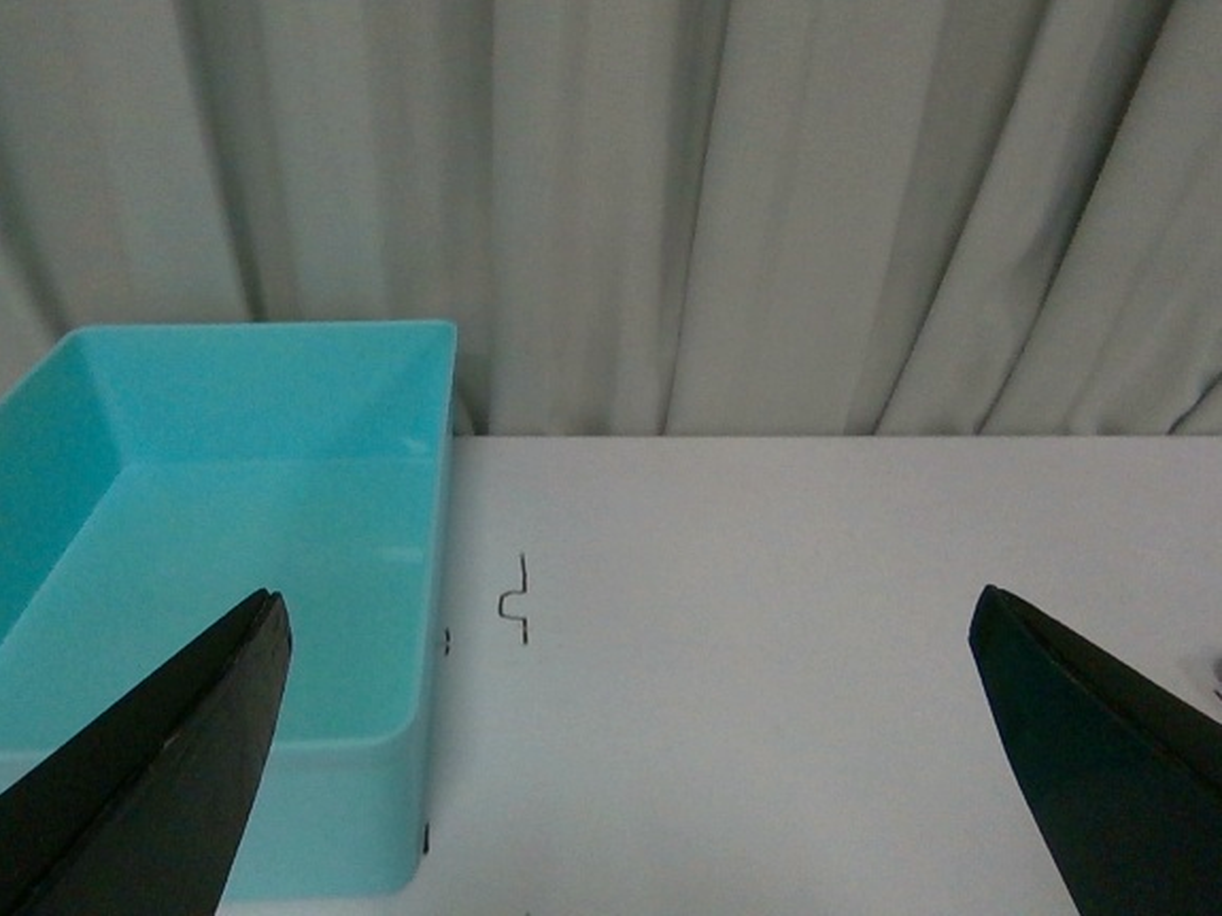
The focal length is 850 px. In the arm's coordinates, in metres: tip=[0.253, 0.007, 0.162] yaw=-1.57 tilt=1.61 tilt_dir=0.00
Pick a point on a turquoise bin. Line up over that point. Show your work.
Turquoise bin: at (245, 334)
Spot straight below the gripper: below the image
Gap right in the image ≈ -0.179 m
Gap up in the image ≈ 0.386 m
Image right, in the arm's axes = (cos(yaw), sin(yaw)) = (cos(-1.57), sin(-1.57)) = (0.001, -1.000)
Image up, in the arm's axes = (-sin(yaw), cos(yaw)) = (1.000, 0.001)
Move = gap right · image right + gap up · image up = -0.179 · (0.001, -1.000) + 0.386 · (1.000, 0.001) = (0.386, 0.179) m
Target = tip + move = (0.253, 0.007) + (0.386, 0.179) = (0.639, 0.186) m
Distance to move = √(0.386² + 0.179²) = 0.425 m
Lined up before moving (within 0.02 m)? 0.425 ≥ 0.02, so no
